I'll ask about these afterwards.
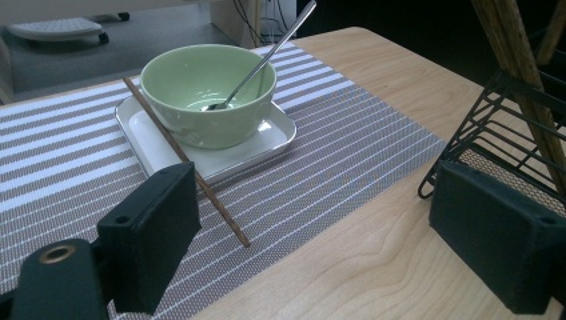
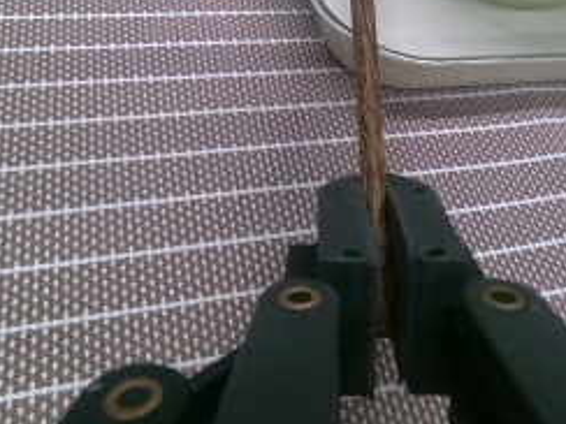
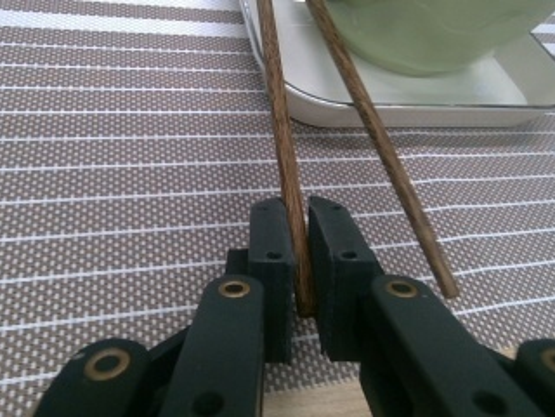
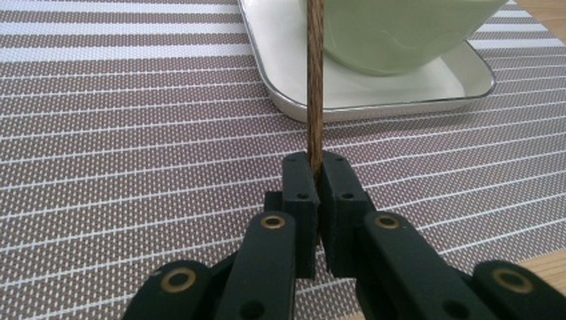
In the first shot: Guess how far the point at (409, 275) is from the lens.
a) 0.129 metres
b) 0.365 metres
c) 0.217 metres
c
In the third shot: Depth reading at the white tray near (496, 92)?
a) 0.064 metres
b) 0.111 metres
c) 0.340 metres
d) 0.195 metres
d
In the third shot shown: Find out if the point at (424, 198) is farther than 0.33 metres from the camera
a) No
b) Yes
a
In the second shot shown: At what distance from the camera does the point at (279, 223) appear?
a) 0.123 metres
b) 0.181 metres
a
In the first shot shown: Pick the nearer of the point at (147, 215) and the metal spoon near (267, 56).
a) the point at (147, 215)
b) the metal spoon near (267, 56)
a
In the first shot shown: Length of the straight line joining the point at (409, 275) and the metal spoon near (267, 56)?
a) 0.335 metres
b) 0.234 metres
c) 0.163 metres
b
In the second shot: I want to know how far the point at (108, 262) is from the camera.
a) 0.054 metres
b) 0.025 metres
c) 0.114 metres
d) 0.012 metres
c
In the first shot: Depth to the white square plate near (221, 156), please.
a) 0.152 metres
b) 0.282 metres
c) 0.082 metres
b
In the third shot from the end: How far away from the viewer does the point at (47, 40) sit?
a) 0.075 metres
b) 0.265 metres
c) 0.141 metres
c
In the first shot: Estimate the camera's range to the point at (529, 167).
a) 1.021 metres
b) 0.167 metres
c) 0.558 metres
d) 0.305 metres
d
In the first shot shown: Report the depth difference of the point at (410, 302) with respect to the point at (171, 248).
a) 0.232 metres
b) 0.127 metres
b
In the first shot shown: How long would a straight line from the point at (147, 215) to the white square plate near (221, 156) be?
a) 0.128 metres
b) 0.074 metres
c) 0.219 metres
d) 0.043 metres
c
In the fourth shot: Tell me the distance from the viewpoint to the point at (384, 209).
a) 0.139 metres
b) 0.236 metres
a
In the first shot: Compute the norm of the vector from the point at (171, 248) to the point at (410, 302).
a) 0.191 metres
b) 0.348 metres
a
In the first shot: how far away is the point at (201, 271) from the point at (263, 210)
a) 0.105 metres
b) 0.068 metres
b
